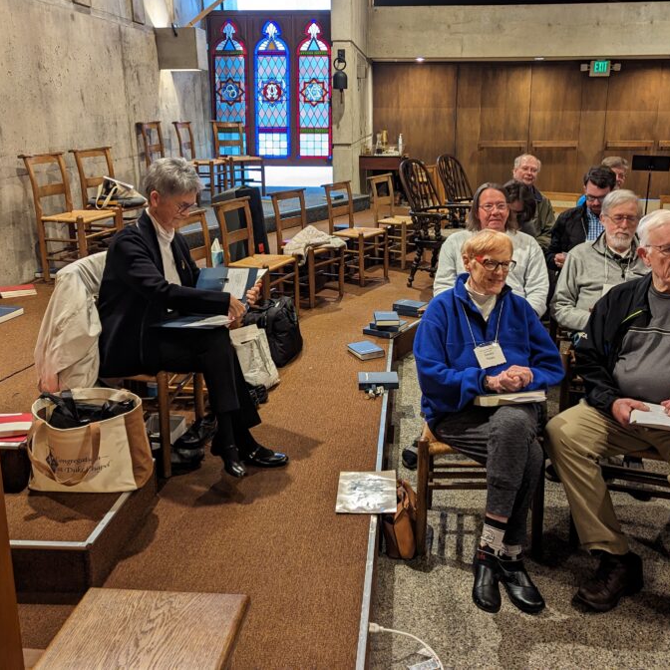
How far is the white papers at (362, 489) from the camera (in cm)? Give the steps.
Edges: (336, 492), (397, 492)
True size ≈ 23.7 cm
Size in the image = 397 - 336 = 61 px
Focal length ≈ 670 px
Depth = focal length × true size / size in the image = 670 × 23.7 / 61 = 260.3 cm
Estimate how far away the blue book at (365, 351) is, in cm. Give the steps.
Edges: (348, 352), (382, 348)
True size ≈ 21.2 cm
Size in the image = √((382 - 348)² + (352 - 348)²) = 34 px
Depth = focal length × true size / size in the image = 670 × 21.2 / 34 = 417.8 cm
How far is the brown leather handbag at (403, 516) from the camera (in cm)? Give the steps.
Edges: (398, 478), (400, 559)
True size ≈ 30.0 cm
Size in the image = √((400 - 398)² + (559 - 478)²) = 81 px
Depth = focal length × true size / size in the image = 670 × 30.0 / 81 = 248.1 cm
